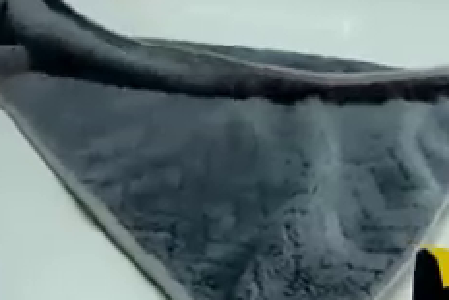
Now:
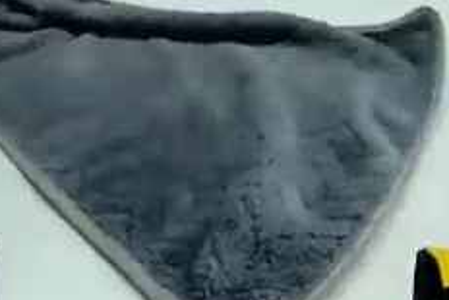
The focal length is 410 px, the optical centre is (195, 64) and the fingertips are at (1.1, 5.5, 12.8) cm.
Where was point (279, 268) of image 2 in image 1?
[318, 296]
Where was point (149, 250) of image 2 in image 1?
[191, 270]
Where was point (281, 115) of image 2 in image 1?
[327, 142]
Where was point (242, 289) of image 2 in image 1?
out of view
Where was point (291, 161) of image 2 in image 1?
[333, 188]
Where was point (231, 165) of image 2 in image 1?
[274, 189]
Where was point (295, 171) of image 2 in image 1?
[336, 198]
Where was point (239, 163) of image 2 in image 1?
[283, 188]
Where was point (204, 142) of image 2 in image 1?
[246, 161]
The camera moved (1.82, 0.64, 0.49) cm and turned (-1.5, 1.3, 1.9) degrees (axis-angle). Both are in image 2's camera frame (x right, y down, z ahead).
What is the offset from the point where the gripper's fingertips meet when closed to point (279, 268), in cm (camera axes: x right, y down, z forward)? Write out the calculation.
Match in image 1: (318, 296)
Lens distortion: too large to triangulate
Depth by eye ≈ 14.9 cm
Right of the camera ≈ 3.4 cm
Down from the camera ≈ 8.2 cm
Offset = (right, down, depth) − fingertips = (3.4, 8.2, 14.9) − (1.1, 5.5, 12.8) = (2.3, 2.7, 2.1) cm
Is that point where the fingertips would close? no
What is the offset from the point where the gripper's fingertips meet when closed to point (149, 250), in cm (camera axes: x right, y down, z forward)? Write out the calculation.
Match in image 1: (191, 270)
Lens distortion: too large to triangulate
Depth by eye ≈ 16.7 cm
Right of the camera ≈ -2.0 cm
Down from the camera ≈ 8.2 cm
Offset = (right, down, depth) − fingertips = (-2.0, 8.2, 16.7) − (1.1, 5.5, 12.8) = (-3.1, 2.7, 3.9) cm
Is that point where the fingertips would close? no
